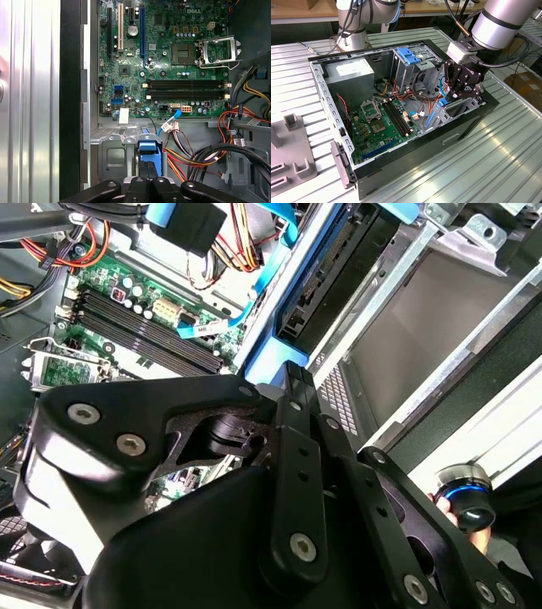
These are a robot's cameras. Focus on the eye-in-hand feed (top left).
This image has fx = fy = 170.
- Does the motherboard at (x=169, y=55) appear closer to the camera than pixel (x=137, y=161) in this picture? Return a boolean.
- False
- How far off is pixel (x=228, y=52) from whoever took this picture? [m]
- 0.318 m.
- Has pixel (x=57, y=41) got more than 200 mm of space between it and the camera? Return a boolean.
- True
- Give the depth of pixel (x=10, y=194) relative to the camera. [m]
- That's 0.324 m.
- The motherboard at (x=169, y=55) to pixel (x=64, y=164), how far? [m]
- approx 0.259 m
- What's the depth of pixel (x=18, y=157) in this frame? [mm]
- Close to 327 mm.
